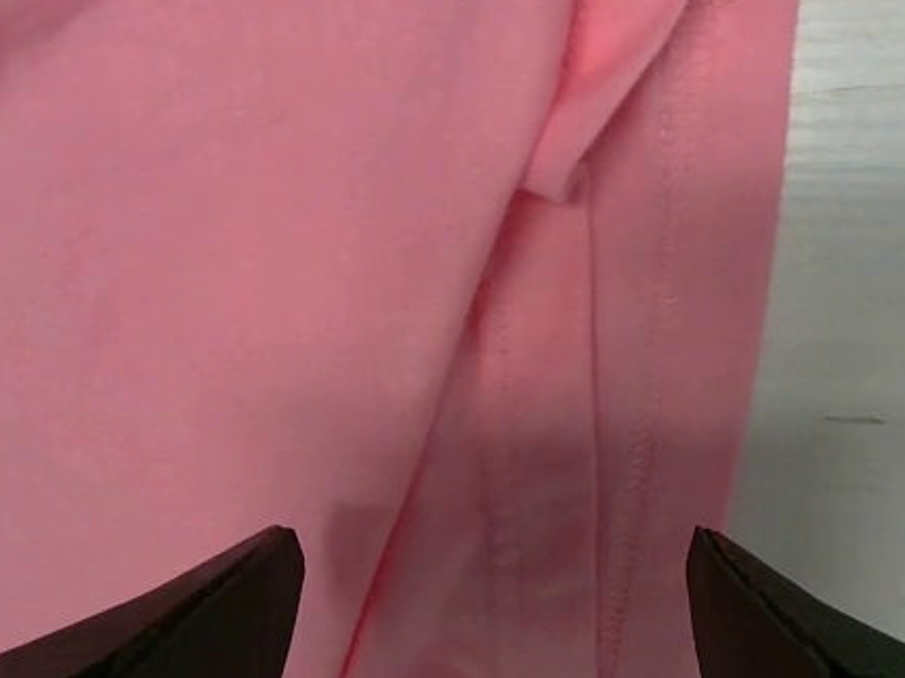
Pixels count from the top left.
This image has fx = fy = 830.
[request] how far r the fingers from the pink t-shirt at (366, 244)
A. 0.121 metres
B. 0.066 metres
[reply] B.
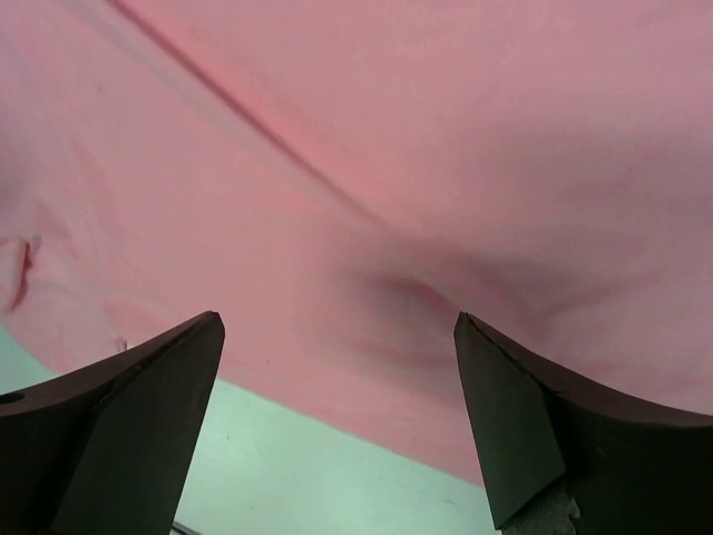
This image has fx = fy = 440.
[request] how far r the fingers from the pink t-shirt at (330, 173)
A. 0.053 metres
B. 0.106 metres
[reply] B.
